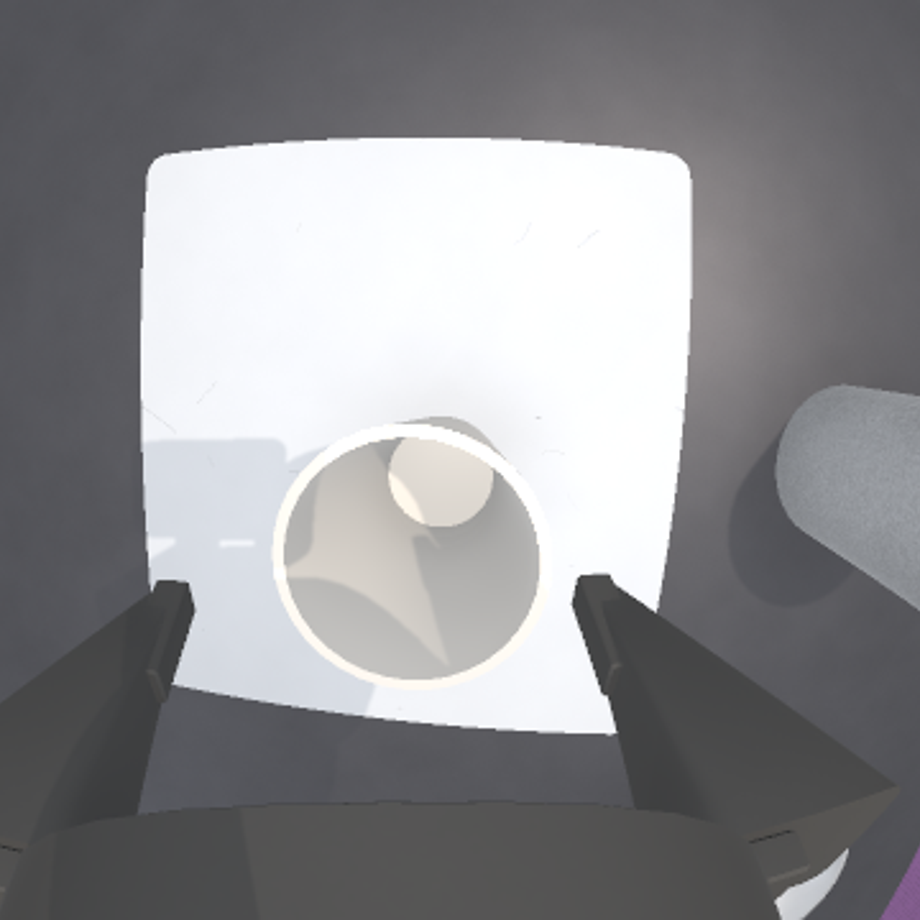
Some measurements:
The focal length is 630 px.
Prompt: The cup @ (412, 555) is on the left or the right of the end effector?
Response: The cup @ (412, 555)? right.

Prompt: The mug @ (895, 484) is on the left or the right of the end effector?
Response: The mug @ (895, 484)? right.

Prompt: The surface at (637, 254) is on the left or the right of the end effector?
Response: The surface at (637, 254)? right.

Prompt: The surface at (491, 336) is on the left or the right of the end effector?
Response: The surface at (491, 336)? right.

